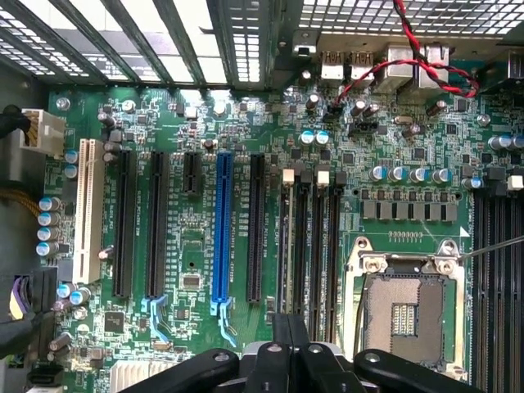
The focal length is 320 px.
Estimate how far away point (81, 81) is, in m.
0.202
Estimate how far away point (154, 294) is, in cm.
19.6
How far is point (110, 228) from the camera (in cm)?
20.3
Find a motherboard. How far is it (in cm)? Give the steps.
Position in the image: (239, 209)
Edge pixels: (42, 240), (472, 238)
Size in pixels = sqrt((472 - 42)^2 + (240 - 238)^2) = 430 px
True size ≈ 27.0 cm
Distance from the camera = focal length * true size / size in pixels = 320 * 27.0 / 430 = 20.1 cm
